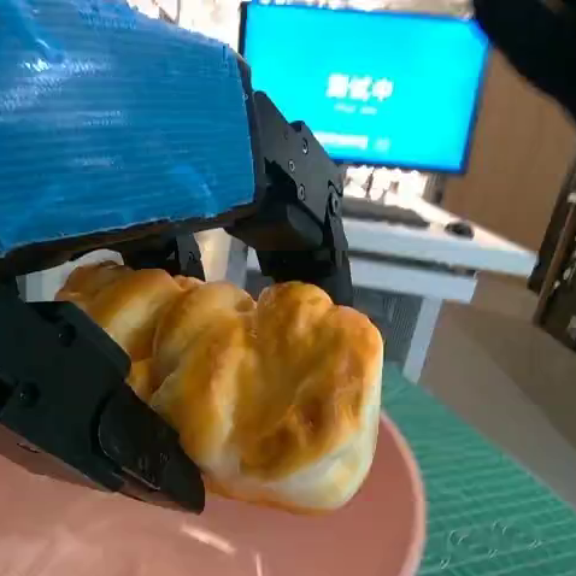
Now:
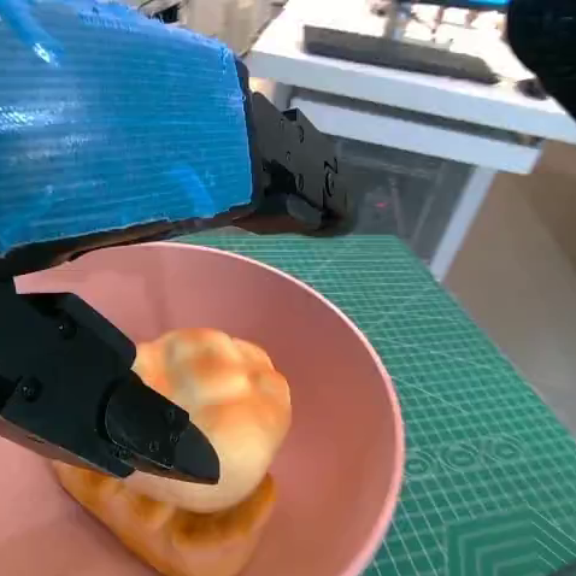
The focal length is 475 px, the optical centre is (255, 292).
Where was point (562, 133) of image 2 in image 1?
[492, 264]
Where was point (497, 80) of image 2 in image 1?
[428, 223]
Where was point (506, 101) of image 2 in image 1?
[441, 239]
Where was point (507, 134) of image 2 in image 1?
[446, 268]
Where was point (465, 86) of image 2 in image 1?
[403, 228]
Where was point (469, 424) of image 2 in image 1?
[474, 510]
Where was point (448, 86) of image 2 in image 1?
[389, 229]
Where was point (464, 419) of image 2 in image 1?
[467, 506]
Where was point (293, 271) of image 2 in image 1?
hidden
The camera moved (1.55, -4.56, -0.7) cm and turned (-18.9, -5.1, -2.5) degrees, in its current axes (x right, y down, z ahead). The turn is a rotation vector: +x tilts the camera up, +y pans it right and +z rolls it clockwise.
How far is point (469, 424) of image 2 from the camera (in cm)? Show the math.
In image 1: (474, 510)
Lens distortion: small
Corrected for the turn = (474, 510) rotated by (18.9, 5.1, 2.5) degrees = (498, 354)
Disparity in y = 354 − 424 = -70 px
Pixels from centre = 354 − 292 = 62 px
Depth = (focal length × move down − pixels from centre × move ahead) ÷ disparity = (475 × (-4.56) − 62 × (-0.7)) ÷ (-70) = (-2166 − (-43.4)) ÷ (-70) = -2122.6 ÷ (-70) = 30.3 cm
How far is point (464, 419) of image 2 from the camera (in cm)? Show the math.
In image 1: (467, 506)
Lens distortion: small
Corrected for the turn = (467, 506) rotated by (18.9, 5.1, 2.5) degrees = (492, 351)
Disparity in y = 351 − 419 = -68 px
Pixels from centre = 351 − 292 = 59 px
Depth = (focal length × move down − pixels from centre × move ahead) ÷ disparity = (475 × (-4.56) − 59 × (-0.7)) ÷ (-68) = (-2166 − (-41.3)) ÷ (-68) = -2124.7 ÷ (-68) = 31.2 cm
